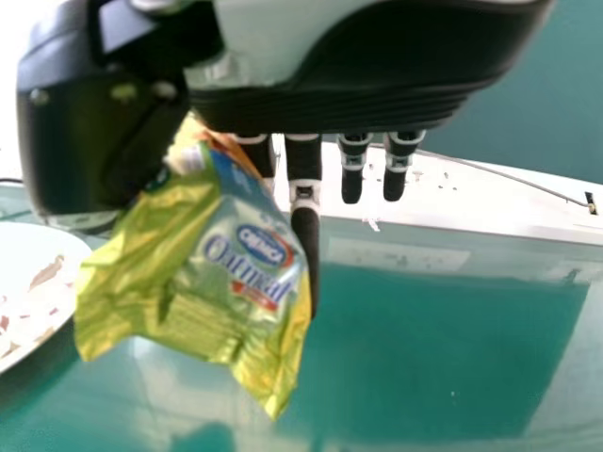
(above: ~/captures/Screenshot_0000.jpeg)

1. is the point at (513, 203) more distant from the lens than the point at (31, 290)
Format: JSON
{"value": true}
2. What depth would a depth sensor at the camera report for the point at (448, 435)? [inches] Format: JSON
{"value_in": 6.3}
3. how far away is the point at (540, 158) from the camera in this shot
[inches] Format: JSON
{"value_in": 21.9}
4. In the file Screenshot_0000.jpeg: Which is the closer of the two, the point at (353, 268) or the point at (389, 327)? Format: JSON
{"value": "point at (389, 327)"}
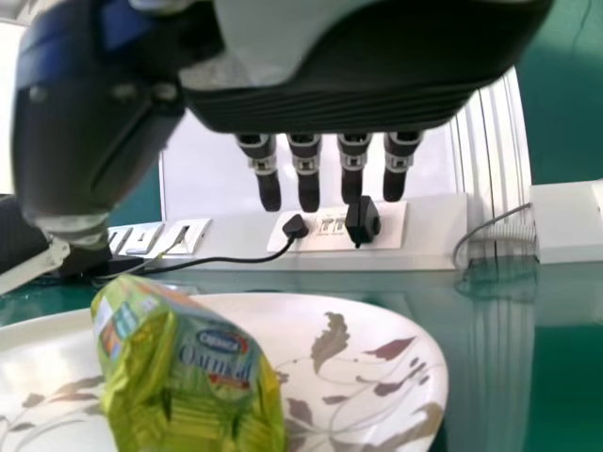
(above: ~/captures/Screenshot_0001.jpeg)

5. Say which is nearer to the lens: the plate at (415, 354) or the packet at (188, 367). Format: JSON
{"value": "packet"}
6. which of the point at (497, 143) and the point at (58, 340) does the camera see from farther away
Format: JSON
{"value": "point at (497, 143)"}
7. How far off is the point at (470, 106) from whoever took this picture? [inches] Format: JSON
{"value_in": 19.5}
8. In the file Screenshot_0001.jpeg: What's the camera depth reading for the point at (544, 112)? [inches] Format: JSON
{"value_in": 17.3}
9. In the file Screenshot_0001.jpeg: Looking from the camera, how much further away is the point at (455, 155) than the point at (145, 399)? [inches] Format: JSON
{"value_in": 16.9}
